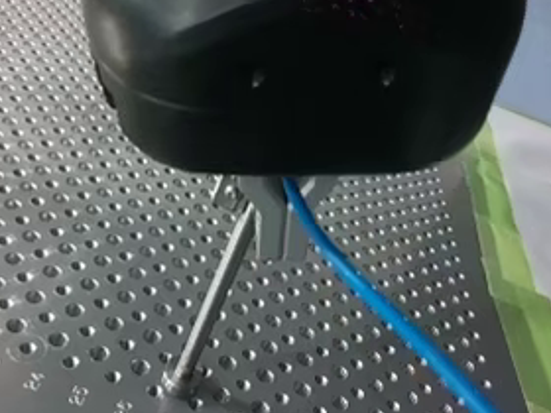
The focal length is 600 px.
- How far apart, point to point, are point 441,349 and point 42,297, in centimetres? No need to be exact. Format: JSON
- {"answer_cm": 23}
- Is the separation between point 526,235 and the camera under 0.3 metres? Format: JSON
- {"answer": false}
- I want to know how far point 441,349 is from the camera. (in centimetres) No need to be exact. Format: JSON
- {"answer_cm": 36}
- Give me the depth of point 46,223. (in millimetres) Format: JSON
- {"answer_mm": 328}
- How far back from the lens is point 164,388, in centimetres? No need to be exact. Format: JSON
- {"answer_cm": 27}
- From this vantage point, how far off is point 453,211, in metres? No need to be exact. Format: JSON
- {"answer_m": 0.52}
